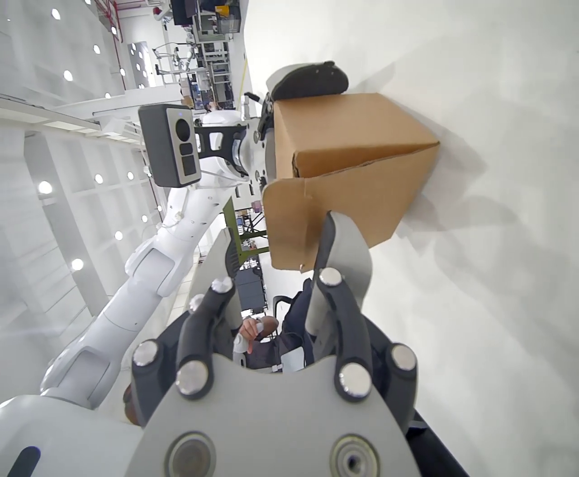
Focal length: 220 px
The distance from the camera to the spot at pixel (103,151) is 5520 millimeters.
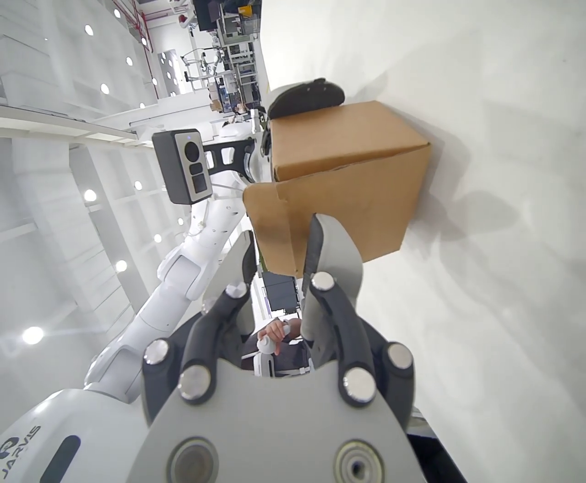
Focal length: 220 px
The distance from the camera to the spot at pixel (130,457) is 268 millimeters.
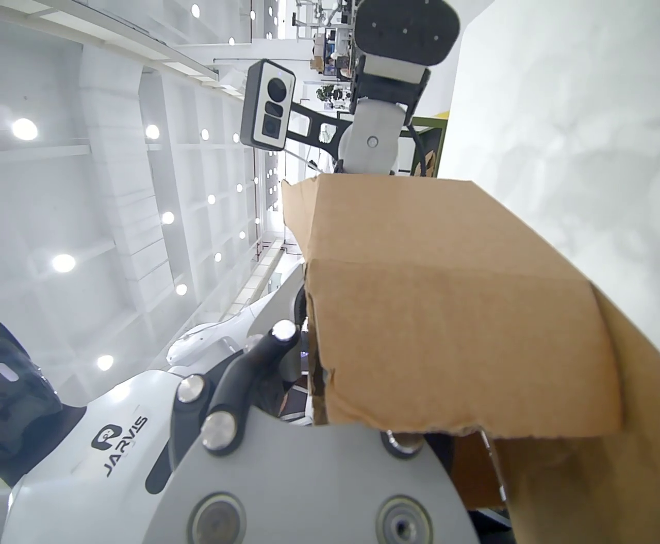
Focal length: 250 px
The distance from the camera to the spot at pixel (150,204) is 4576 millimeters.
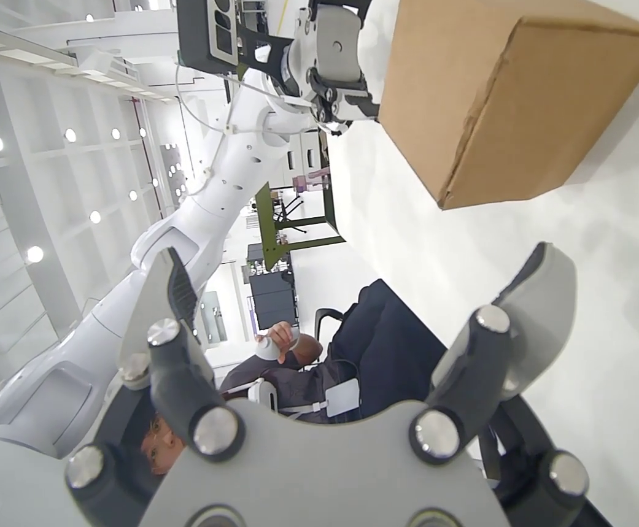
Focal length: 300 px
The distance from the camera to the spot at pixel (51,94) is 4636 millimeters.
